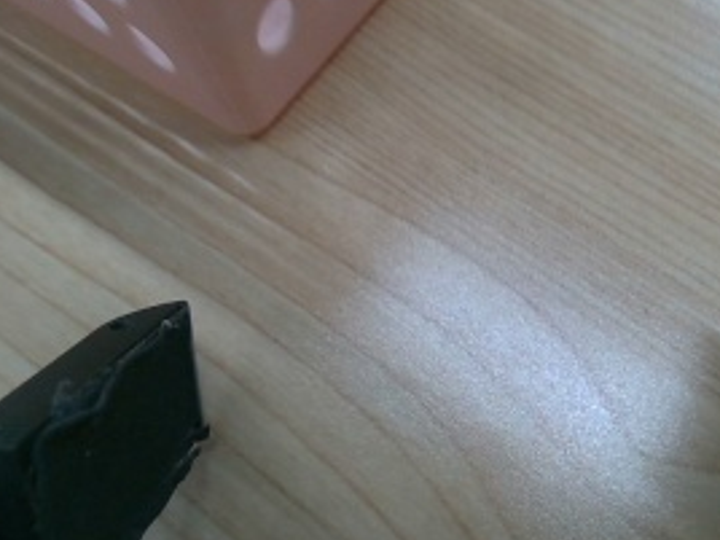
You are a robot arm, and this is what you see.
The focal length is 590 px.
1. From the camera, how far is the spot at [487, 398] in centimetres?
Around 9.7 cm.
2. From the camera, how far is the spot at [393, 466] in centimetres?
Around 9.6 cm.
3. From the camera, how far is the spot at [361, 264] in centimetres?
Around 10.8 cm.
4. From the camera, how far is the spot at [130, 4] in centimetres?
Around 8.9 cm.
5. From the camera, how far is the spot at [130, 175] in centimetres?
Around 12.0 cm.
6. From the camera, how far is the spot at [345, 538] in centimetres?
Around 9.3 cm.
